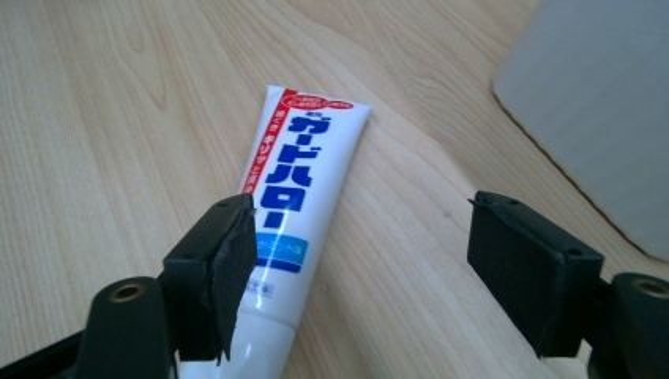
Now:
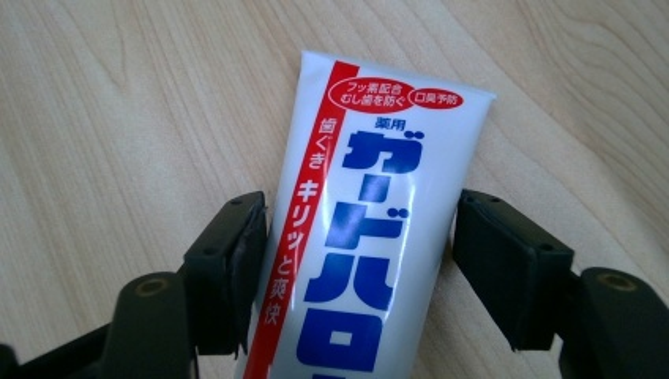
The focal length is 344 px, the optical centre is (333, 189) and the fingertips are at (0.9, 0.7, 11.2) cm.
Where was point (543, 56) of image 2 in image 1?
[403, 92]
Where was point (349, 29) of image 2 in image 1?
[295, 80]
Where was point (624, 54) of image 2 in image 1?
[446, 92]
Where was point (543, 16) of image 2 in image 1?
[402, 74]
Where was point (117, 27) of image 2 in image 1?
[162, 78]
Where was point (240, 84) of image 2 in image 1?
[232, 106]
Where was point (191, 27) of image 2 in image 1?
[205, 78]
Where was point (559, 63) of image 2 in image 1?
[412, 96]
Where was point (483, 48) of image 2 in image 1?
[370, 89]
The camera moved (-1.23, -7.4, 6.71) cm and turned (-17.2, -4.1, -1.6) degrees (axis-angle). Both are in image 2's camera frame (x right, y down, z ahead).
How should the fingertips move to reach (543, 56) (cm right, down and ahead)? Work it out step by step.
In image 1: (403, 92)
Lens distortion: small
Corrected for the turn = (403, 92) rotated by (17.2, 4.1, 1.6) degrees = (446, -34)
Shift in x = 446 - 543 = -97 px
Pixels from centre = 446 - 333 = 113 px
Depth = (focal length * move right - pixels from centre * move ahead) / shift = (344 * (-1.23) - 113 * 6.71) / (-97) = (-423.12 - 758.23) / (-97) = -1181.35 / (-97) = 12.2 cm
Right of the camera = (x - centre x) * depth / focal length = (543 - 333) * 12.2 / 344 = 7.4 cm
Down from the camera = (y - centre y) * depth / focal length = (56 - 189) * 12.2 / 344 = -4.7 cm
From the fingertips = (right, down, depth) - fingertips = (7.4, -4.7, 12.2) - (0.9, 0.7, 11.2) = (6.5, -5.4, 1.0) cm
If I closed now, would that point be between the fingertips? no
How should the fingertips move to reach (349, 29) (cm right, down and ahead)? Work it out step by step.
In image 1: (295, 80)
Lens distortion: small
Corrected for the turn = (295, 80) rotated by (17.2, 4.1, 1.6) degrees = (321, -50)
Shift in y = -50 - 29 = -79 px
Pixels from centre = -50 - 189 = -239 px
Depth = (focal length * move down - pixels from centre * move ahead) / shift = (344 * (-7.4) - (-239) * 6.71) / (-79) = (-2545.6 - (-1603.69)) / (-79) = -941.91 / (-79) = 11.9 cm
Right of the camera = (x - centre x) * depth / focal length = (349 - 333) * 11.9 / 344 = 0.6 cm
Down from the camera = (y - centre y) * depth / focal length = (29 - 189) * 11.9 / 344 = -5.5 cm
From the fingertips = (right, down, depth) - fingertips = (0.6, -5.5, 11.9) - (0.9, 0.7, 11.2) = (-0.3, -6.2, 0.7) cm
If I closed now, would that point be between the fingertips? no
